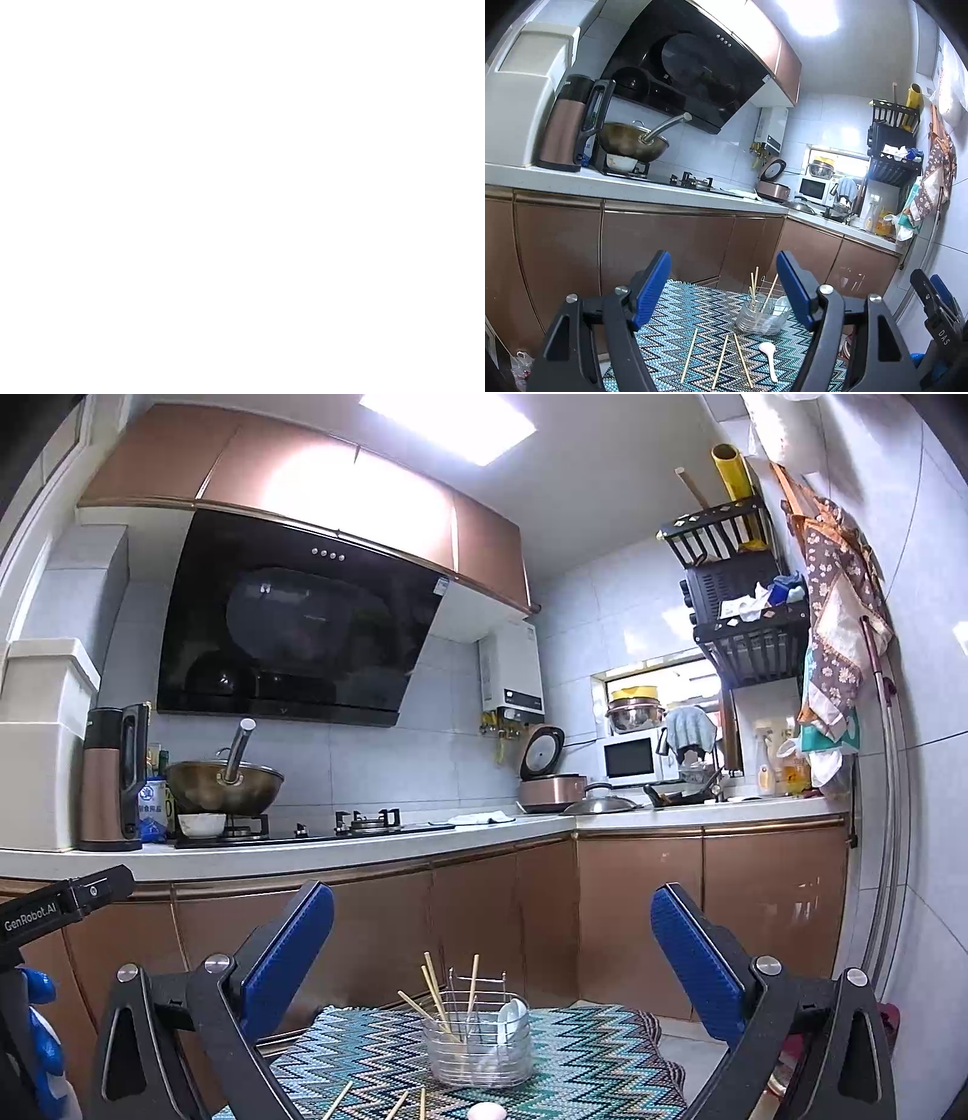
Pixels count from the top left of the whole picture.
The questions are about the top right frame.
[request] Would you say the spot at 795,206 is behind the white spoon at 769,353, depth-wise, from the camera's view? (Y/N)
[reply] Y.
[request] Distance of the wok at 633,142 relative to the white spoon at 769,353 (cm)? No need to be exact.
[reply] 78 centimeters.
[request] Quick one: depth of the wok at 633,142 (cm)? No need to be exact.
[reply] 57 centimeters.
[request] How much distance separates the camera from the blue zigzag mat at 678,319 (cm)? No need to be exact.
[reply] 45 centimeters.
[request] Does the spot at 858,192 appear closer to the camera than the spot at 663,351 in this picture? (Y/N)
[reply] N.
